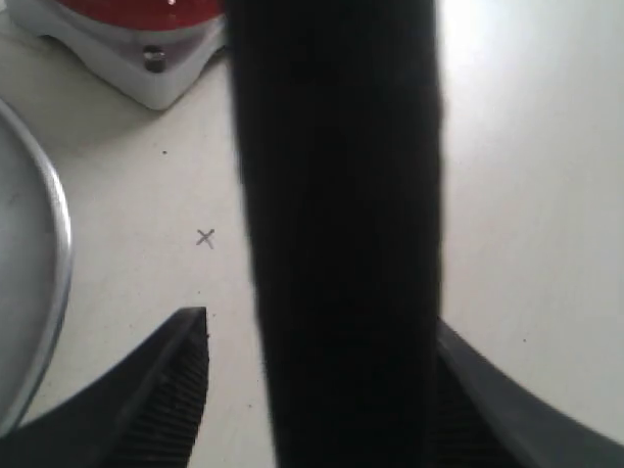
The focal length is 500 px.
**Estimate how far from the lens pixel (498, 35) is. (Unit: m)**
Approximately 0.334 m.

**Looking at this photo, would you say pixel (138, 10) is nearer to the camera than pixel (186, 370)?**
No

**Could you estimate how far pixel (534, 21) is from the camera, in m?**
Close to 0.354 m.

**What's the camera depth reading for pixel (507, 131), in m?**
It's 0.295 m away.

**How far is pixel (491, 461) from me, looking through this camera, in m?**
It's about 0.072 m away.

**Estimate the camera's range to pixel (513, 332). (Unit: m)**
Roughly 0.236 m from the viewpoint.

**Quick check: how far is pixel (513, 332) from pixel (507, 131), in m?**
It's about 0.122 m.

